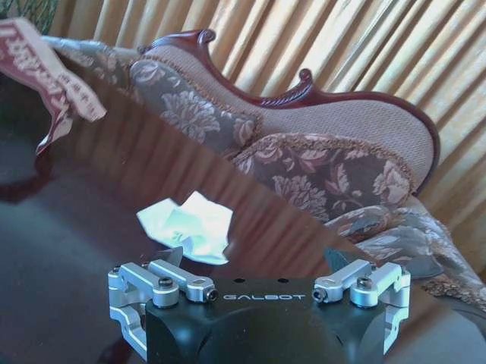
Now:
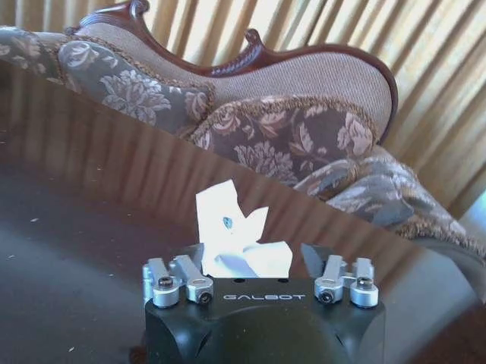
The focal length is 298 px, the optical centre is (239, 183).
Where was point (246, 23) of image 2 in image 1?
[299, 62]
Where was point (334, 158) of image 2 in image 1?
[368, 202]
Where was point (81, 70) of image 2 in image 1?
[147, 85]
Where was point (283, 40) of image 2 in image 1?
[332, 82]
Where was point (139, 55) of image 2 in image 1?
[199, 79]
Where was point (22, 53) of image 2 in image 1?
[102, 65]
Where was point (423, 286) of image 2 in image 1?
[445, 343]
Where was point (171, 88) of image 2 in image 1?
[222, 112]
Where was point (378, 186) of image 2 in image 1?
[409, 239]
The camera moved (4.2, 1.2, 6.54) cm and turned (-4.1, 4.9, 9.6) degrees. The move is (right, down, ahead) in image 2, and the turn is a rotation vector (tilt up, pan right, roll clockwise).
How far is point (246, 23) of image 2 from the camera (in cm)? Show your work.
Match in image 1: (299, 62)
Lens distortion: small
Corrected for the turn = (299, 62) rotated by (4.1, -4.9, -9.6) degrees = (251, 31)
Shift in y = 31 - 23 = 8 px, too small to triangulate
Depth: about 186.3 cm
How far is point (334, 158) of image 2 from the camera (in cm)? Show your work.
Match in image 1: (368, 202)
Lens distortion: small
Corrected for the turn = (368, 202) rotated by (4.1, -4.9, -9.6) degrees = (338, 161)
Shift in x = 338 - 334 = 4 px, too small to triangulate
Depth: about 124.9 cm
